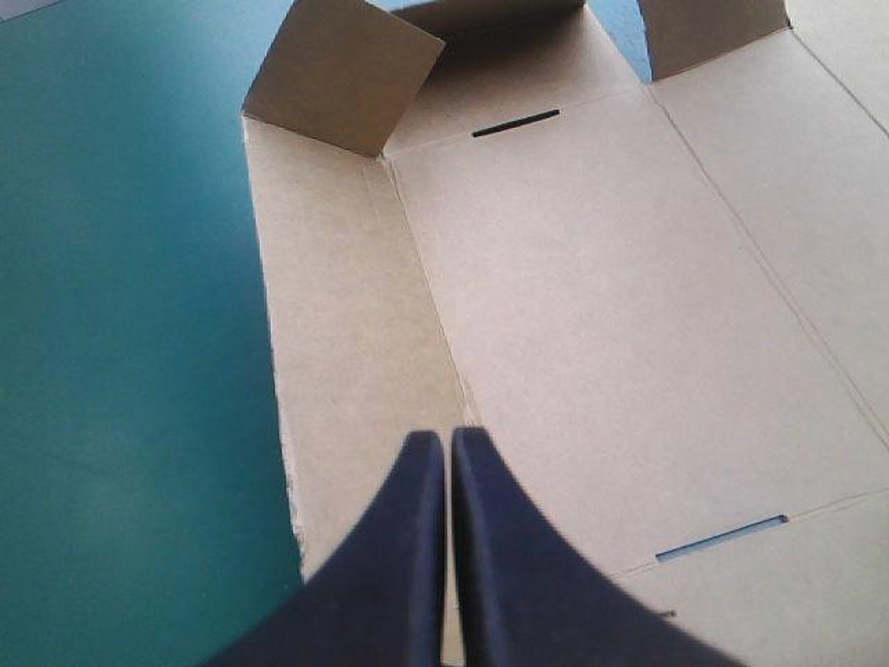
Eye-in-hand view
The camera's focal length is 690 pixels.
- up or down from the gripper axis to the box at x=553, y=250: down
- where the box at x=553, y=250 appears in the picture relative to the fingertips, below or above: above
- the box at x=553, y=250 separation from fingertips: 27.4 centimetres
